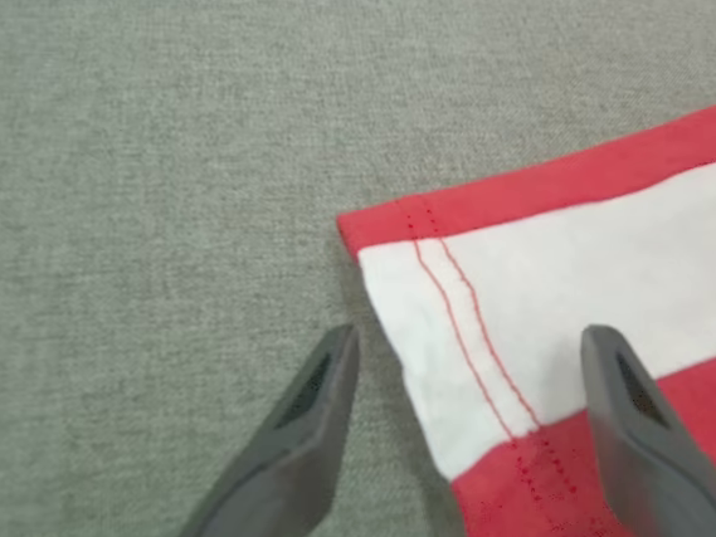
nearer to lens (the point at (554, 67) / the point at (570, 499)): the point at (570, 499)
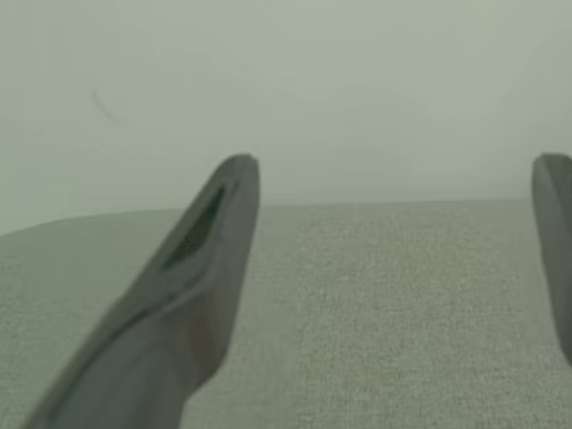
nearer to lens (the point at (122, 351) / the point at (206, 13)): the point at (122, 351)
